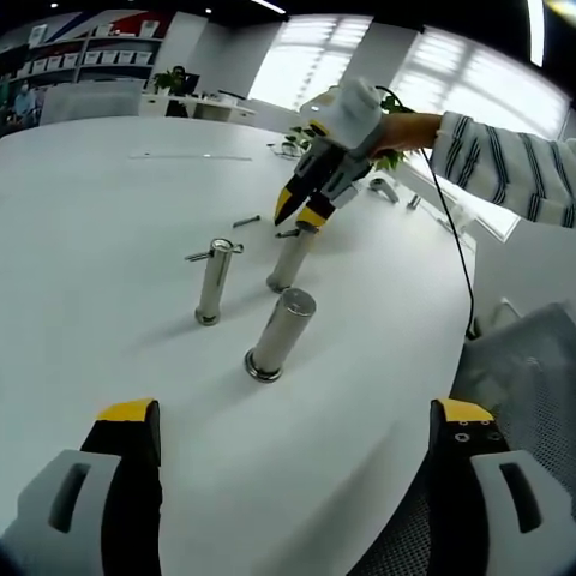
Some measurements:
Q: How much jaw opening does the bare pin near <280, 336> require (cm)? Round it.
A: 2 centimetres
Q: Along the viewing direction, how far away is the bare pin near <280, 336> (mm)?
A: 135 millimetres
